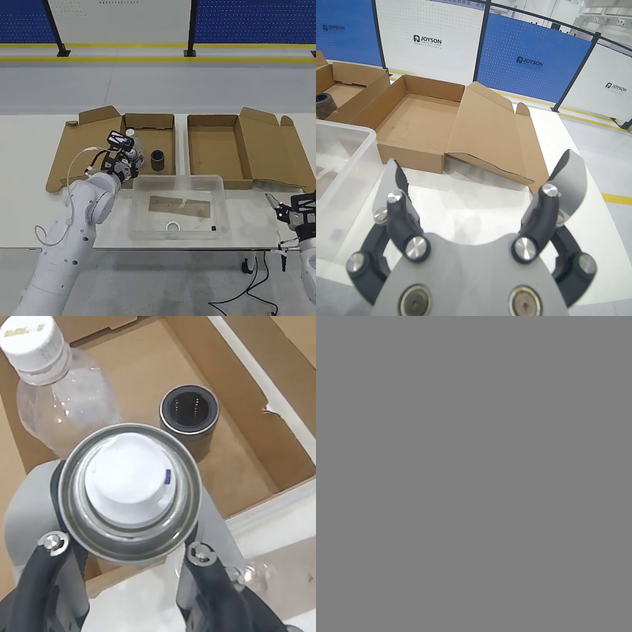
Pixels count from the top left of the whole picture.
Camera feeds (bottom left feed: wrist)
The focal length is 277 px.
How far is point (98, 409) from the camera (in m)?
0.18
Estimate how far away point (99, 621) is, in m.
0.26
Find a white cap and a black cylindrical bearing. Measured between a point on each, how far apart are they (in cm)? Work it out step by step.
White cap: pixel (129, 498), depth ≈ 8.4 cm
Black cylindrical bearing: pixel (190, 410), depth ≈ 25.1 cm
Offset in the image plane ≈ 9.1 cm
Depth offset = 25.1 - 8.4 = 16.7 cm
Distance = sqrt(offset in the image plane^2 + depth offset^2) = sqrt(9.1^2 + 16.7^2) = 19.0 cm
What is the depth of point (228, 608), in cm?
7.4
